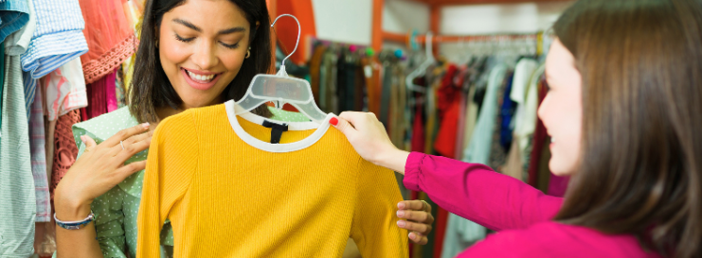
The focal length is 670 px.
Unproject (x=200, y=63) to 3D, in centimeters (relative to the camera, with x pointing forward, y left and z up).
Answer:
(135, 31, 13)

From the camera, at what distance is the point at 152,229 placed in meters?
1.20

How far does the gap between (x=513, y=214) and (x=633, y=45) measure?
0.54 meters

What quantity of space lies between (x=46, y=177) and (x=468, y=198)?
113 cm

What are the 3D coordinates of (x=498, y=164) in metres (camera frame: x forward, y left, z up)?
(3.46, -0.75, -0.18)

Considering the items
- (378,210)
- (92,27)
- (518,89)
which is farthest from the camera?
(518,89)

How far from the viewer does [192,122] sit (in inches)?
49.1

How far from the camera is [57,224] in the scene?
4.09ft

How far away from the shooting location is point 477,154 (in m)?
3.49

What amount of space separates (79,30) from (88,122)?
394mm

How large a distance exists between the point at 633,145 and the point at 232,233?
0.72 m

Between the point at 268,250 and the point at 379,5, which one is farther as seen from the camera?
the point at 379,5

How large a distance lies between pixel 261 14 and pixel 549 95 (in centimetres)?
75

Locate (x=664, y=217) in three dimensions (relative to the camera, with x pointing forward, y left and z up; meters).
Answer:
(0.86, -0.39, -0.11)

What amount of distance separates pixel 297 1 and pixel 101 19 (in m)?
1.64

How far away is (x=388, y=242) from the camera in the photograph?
4.59 feet

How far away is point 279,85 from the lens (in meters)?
1.36

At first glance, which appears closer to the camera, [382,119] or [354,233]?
[354,233]

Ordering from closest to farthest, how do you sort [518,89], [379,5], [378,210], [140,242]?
[140,242] < [378,210] < [518,89] < [379,5]

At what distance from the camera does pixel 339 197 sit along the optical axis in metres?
1.34

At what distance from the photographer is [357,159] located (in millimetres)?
1367

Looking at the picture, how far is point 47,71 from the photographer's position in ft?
5.38
